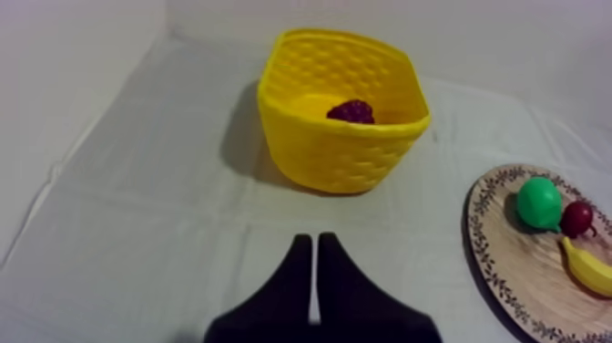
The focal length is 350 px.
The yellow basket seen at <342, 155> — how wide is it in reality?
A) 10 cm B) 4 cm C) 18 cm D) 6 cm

C

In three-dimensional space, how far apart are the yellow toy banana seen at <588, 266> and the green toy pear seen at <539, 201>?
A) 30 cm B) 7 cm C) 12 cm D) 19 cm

C

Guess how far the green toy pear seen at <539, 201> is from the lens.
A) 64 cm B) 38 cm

B

